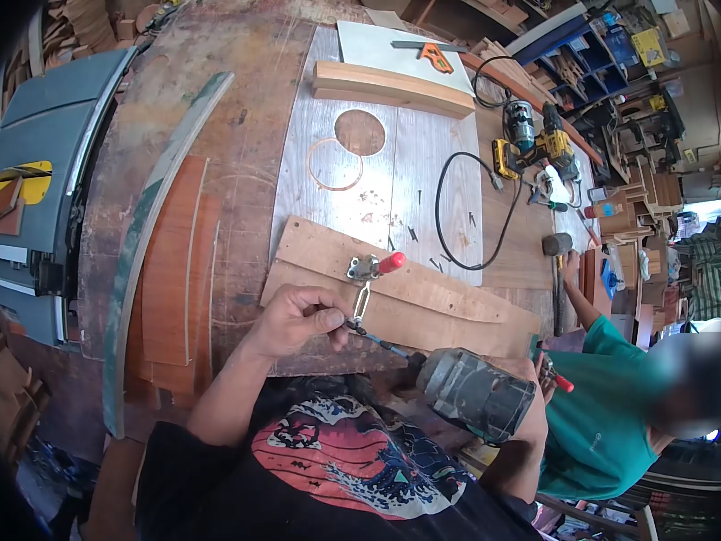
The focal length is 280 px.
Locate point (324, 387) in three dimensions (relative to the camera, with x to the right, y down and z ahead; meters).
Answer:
(-0.075, 0.231, 0.516)

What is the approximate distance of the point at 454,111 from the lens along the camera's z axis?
0.586 meters

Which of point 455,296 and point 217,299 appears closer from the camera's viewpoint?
point 217,299

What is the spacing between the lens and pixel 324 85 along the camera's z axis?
0.457 meters

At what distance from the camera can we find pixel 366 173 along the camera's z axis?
528 mm

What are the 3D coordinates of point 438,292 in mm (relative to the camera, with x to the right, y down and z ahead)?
(154, 43, 535)

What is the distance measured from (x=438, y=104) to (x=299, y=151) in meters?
0.350

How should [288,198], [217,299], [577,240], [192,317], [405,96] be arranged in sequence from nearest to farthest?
1. [192,317]
2. [217,299]
3. [288,198]
4. [405,96]
5. [577,240]

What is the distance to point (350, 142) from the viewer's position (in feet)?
1.716

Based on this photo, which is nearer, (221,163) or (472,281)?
(221,163)

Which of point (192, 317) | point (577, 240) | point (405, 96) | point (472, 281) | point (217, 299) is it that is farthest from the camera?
point (577, 240)

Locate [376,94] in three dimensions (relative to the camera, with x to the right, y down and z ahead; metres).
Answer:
(0.029, -0.375, 0.509)

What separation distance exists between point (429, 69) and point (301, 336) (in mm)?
720

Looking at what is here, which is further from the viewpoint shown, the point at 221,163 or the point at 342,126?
the point at 342,126

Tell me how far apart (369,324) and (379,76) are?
19.73 inches

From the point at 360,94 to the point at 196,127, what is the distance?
33.8cm

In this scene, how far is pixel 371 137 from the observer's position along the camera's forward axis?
537 mm

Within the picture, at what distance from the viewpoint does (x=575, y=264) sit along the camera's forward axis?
0.789 metres

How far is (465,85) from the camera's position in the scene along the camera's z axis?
2.053 ft

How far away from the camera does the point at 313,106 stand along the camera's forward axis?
0.491 metres

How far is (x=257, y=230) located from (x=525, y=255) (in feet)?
2.286

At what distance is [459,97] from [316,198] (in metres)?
0.439

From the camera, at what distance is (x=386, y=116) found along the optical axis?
1.798 ft
